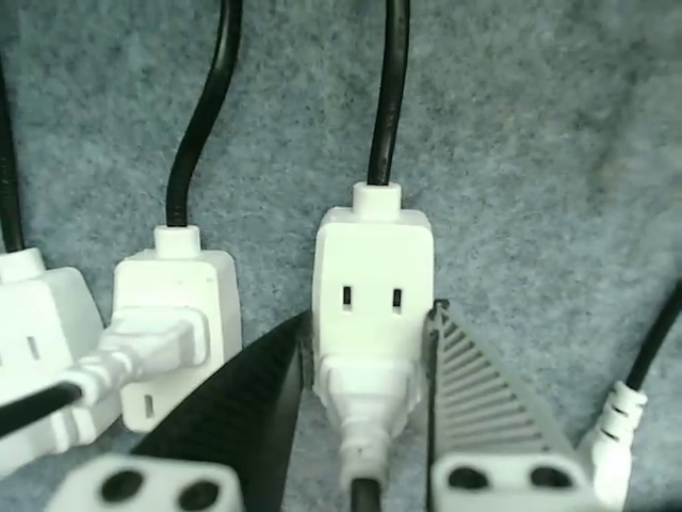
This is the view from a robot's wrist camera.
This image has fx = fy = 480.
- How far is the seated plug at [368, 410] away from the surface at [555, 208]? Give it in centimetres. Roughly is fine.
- 7 cm.
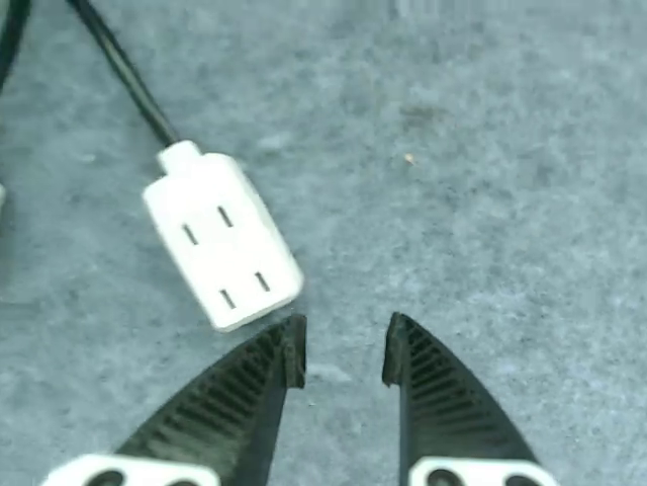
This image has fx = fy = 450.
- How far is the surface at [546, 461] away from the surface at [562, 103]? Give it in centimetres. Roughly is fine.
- 12 cm.
